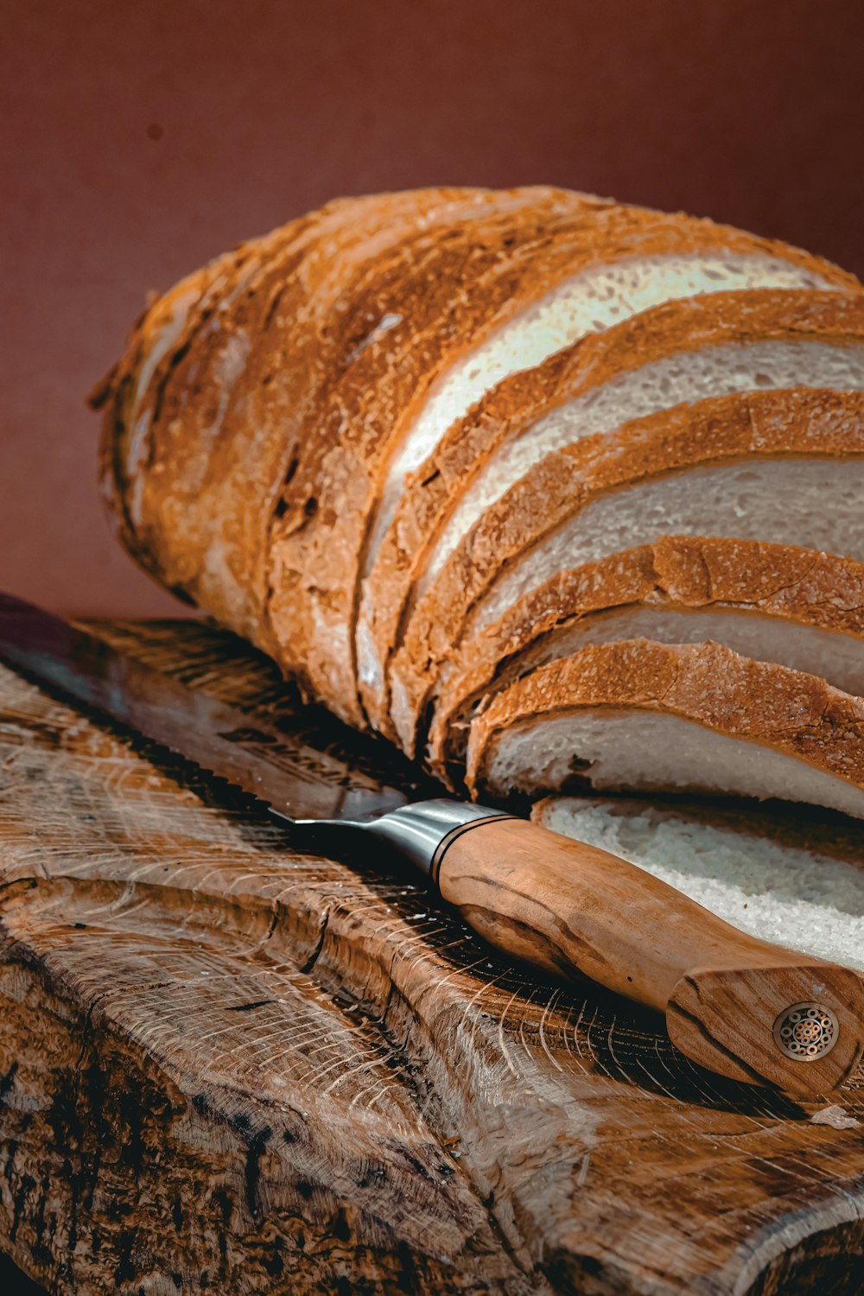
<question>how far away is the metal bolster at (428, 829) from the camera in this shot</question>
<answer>The camera is 33.8 centimeters from the metal bolster at (428, 829).</answer>
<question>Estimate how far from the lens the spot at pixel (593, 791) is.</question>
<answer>That's 36.4 centimeters.</answer>
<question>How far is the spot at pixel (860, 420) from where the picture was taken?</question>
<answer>The camera is 34.3 centimeters from the spot at pixel (860, 420).</answer>
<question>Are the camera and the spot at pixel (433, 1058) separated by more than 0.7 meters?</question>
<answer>no</answer>
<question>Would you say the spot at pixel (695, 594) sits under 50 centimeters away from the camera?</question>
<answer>yes</answer>
